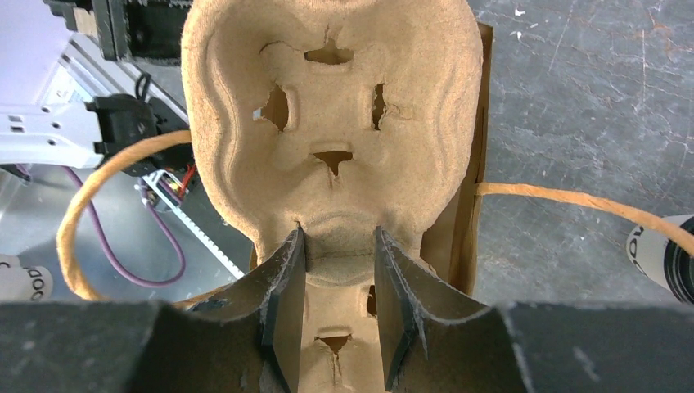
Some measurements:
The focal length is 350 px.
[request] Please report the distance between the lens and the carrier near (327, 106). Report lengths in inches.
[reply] ~6.6 inches
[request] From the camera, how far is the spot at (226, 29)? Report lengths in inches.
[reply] ~4.6 inches
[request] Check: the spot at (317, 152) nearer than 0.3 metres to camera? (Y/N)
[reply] Y
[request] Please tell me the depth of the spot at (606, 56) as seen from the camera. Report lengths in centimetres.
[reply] ~37.2 centimetres
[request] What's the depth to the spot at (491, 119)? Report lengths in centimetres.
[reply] ~40.7 centimetres
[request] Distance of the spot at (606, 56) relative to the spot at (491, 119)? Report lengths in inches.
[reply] ~5.1 inches
